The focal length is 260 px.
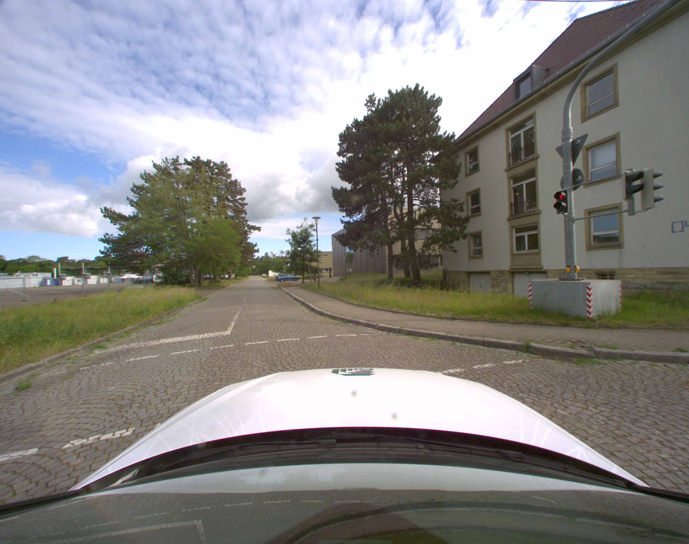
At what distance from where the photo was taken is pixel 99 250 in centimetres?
3201

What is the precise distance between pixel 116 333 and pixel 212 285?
1133 inches

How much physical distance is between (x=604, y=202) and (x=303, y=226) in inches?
1009

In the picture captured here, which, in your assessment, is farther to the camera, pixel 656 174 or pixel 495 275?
pixel 495 275

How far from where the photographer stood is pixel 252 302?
1425cm

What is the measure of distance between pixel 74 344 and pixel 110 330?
5.13ft

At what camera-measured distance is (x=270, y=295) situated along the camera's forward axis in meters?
18.7

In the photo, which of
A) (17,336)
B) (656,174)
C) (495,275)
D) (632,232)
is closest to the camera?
(17,336)

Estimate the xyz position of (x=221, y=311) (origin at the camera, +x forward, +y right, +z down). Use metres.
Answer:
(10.94, -5.44, 1.72)

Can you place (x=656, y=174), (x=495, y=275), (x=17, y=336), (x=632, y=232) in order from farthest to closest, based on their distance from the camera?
1. (x=495, y=275)
2. (x=632, y=232)
3. (x=656, y=174)
4. (x=17, y=336)

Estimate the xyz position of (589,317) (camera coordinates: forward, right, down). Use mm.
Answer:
(6152, 5723, 1099)

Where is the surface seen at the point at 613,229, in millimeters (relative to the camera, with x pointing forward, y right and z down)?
(15271, 15661, -2428)

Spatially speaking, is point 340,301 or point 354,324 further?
point 340,301

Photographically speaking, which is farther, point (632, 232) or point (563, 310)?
point (632, 232)

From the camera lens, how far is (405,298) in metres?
10.0

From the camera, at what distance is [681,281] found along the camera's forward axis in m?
11.1

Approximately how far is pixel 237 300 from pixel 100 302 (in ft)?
20.1

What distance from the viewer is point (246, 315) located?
32.0 feet

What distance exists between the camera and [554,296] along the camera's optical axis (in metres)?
6.83

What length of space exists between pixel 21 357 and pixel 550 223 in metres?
22.0

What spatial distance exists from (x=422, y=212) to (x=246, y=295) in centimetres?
1402

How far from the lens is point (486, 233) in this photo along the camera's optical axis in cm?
2048

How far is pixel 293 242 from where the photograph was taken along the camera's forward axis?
30880 millimetres
